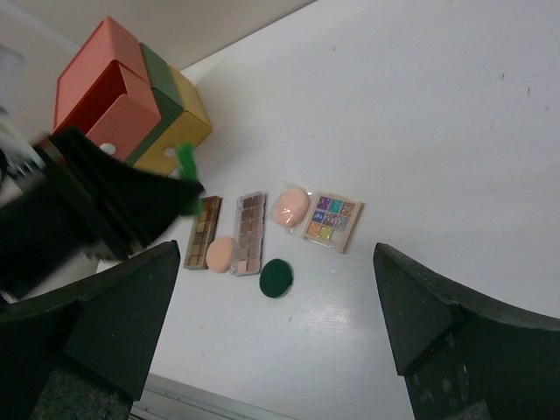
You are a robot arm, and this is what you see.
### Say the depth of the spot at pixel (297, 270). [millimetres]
Close to 455mm.

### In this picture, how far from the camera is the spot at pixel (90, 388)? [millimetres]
Depth: 87mm.

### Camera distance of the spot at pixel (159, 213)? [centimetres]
Maybe 26.1cm.

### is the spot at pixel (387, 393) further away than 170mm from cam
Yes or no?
Yes

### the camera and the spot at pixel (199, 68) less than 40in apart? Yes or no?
Yes

